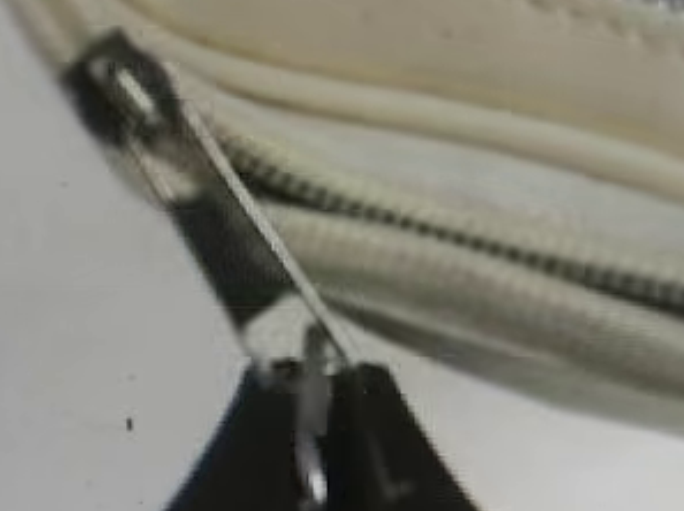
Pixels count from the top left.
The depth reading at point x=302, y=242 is 101 mm.
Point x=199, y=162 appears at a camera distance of 100 mm.
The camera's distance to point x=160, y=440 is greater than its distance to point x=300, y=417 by 135 mm.
